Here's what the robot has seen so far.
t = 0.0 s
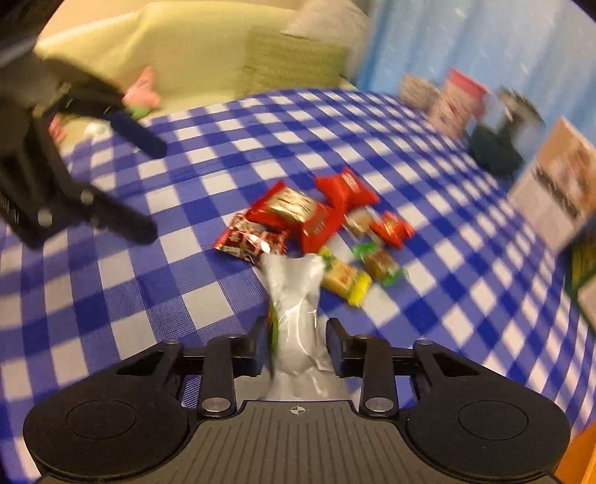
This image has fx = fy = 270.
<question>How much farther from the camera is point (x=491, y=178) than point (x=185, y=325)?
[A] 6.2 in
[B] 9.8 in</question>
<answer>B</answer>
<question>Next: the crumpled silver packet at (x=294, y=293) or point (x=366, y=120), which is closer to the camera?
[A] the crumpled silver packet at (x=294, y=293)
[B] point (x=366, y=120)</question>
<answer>A</answer>
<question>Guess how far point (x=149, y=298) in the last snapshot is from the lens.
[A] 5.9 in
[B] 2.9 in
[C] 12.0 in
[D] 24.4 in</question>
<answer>A</answer>
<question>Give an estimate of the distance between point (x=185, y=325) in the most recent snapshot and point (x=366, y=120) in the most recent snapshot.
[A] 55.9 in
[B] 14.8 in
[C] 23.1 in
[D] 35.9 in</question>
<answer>B</answer>
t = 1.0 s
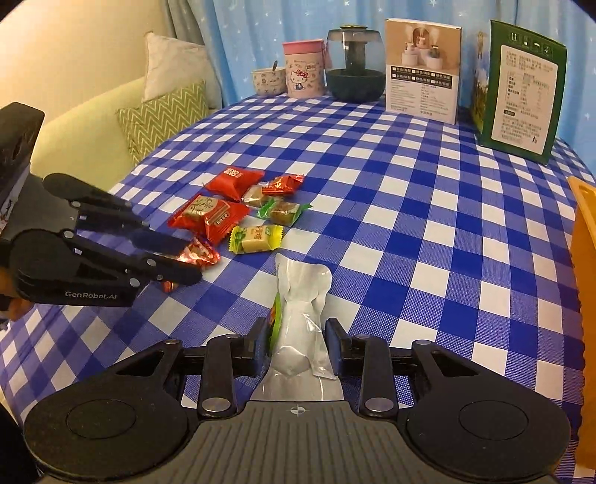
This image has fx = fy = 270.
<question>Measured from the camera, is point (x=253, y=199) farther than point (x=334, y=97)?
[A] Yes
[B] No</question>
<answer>B</answer>
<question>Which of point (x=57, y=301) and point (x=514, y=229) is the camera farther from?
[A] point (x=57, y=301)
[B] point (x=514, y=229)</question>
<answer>B</answer>
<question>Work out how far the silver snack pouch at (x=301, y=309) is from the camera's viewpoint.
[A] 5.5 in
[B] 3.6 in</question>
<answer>A</answer>
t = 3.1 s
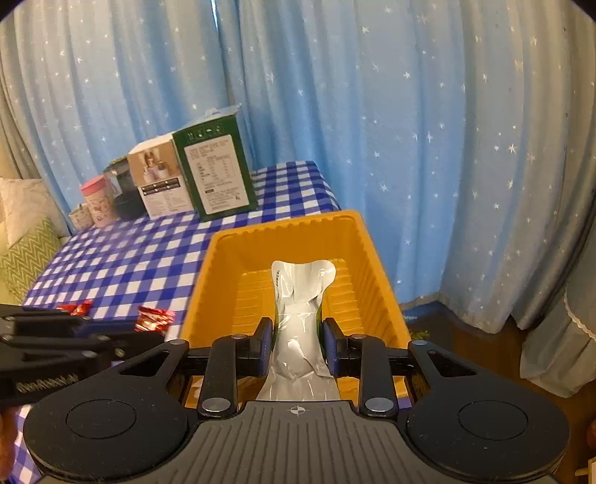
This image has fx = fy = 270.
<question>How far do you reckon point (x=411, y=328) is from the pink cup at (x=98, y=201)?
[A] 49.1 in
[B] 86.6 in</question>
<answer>A</answer>
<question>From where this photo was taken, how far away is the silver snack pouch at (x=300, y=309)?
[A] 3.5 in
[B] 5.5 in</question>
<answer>B</answer>
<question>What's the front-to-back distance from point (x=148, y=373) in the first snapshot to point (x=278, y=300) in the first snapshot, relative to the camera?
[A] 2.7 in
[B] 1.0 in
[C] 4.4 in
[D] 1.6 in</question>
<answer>A</answer>
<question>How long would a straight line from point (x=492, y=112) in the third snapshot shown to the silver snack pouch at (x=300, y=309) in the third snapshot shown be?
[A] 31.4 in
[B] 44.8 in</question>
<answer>A</answer>
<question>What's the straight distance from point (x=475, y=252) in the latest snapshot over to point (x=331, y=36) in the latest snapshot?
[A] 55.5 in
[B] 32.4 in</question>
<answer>B</answer>
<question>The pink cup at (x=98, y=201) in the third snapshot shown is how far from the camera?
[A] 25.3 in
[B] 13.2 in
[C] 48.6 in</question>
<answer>A</answer>
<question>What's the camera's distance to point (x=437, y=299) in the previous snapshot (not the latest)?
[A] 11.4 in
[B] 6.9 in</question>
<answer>B</answer>
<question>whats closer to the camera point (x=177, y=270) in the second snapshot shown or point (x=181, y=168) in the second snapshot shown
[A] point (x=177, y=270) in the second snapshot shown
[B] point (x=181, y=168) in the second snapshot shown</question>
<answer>A</answer>
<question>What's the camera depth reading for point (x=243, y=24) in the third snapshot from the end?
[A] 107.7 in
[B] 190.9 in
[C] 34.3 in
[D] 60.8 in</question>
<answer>C</answer>
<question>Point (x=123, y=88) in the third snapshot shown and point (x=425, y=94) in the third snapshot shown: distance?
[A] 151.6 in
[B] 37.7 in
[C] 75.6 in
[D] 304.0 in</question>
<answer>B</answer>
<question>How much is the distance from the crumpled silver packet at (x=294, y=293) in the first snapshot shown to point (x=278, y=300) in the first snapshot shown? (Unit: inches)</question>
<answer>0.4 in</answer>
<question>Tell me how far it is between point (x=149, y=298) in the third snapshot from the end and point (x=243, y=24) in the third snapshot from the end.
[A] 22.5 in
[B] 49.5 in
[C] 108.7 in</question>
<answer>B</answer>
